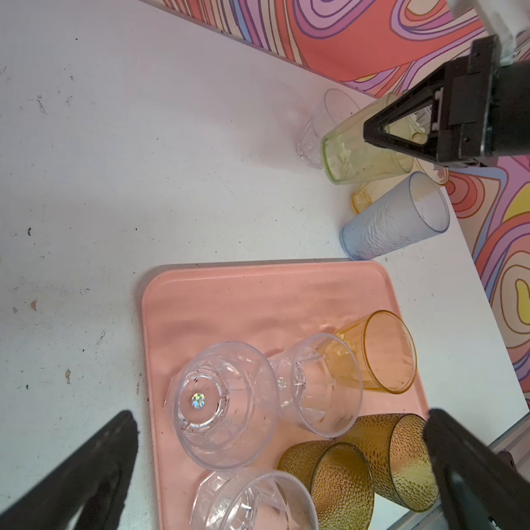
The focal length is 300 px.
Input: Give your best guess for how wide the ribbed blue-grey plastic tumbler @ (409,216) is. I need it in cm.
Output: 7.0 centimetres
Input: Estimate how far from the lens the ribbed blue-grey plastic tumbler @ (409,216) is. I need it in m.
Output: 0.371 metres
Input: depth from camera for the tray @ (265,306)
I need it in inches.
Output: 14.4 inches
